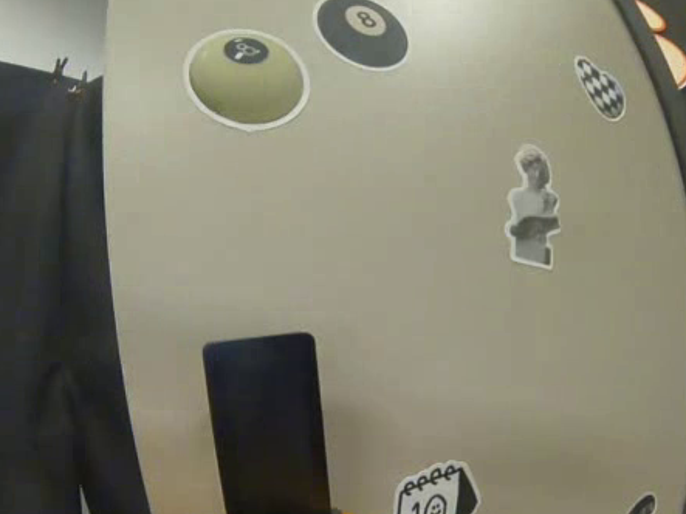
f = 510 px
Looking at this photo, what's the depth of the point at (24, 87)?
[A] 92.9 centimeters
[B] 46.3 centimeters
A
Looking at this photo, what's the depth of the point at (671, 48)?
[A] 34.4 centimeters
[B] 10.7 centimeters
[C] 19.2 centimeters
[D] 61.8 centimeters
D
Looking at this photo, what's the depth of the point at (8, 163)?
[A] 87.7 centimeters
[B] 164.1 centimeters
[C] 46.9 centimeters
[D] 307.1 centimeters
A
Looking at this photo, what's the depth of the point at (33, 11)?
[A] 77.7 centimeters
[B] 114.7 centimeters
B
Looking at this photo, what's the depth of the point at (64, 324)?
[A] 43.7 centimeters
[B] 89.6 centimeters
B
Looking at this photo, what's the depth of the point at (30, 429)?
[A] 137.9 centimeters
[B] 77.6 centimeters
B
